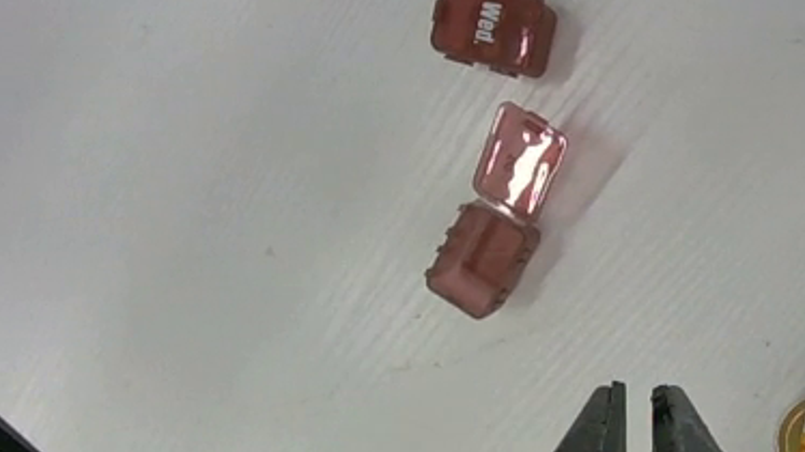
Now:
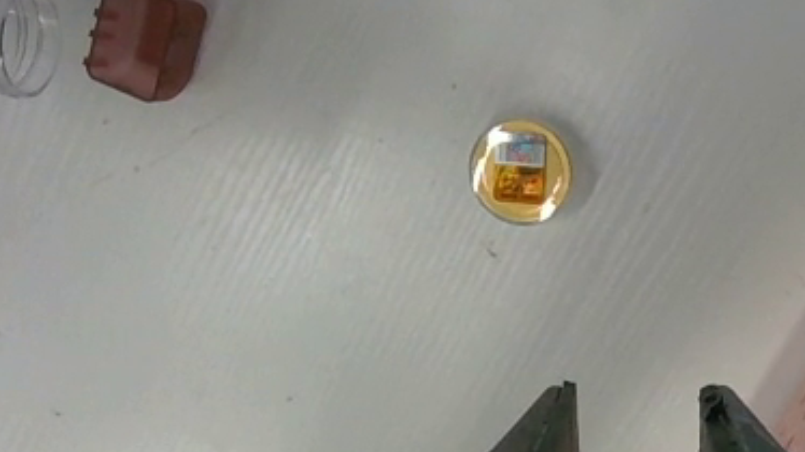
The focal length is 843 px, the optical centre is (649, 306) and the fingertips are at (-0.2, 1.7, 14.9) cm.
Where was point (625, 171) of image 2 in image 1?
out of view
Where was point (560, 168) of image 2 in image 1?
out of view
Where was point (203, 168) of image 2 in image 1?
[496, 376]
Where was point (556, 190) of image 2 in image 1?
out of view
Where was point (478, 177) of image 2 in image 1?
[783, 441]
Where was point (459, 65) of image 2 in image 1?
[777, 326]
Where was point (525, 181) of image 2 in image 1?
out of view
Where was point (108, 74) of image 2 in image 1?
[440, 283]
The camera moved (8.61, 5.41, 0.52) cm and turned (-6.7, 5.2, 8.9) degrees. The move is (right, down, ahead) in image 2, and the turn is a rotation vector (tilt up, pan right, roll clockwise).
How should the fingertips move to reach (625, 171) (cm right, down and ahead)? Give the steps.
Match in image 1: out of view, so can't triangulate
Estimated depth ≈ 31.3 cm
Right of the camera = (x - centre x) * depth / focal length = (625 - 649) * 31.3 / 843 = -0.9 cm
Down from the camera = (y - centre y) * depth / focal length = (171 - 306) * 31.3 / 843 = -5.0 cm
From the fingertips = (right, down, depth) - fingertips = (-0.9, -5.0, 31.3) - (-0.2, 1.7, 14.9) = (-0.7, -6.7, 16.4) cm
Between the fingers? no
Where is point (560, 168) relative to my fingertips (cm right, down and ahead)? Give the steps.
Match in image 1: out of view, so can't triangulate
Estimated depth ≈ 30.0 cm
Right of the camera = (x - centre x) * depth / focal length = (560 - 649) * 30.0 / 843 = -3.2 cm
Down from the camera = (y - centre y) * depth / focal length = (168 - 306) * 30.0 / 843 = -4.9 cm
From the fingertips = (right, down, depth) - fingertips = (-3.2, -4.9, 30.0) - (-0.2, 1.7, 14.9) = (-3.0, -6.6, 15.1) cm
Between the fingers? no
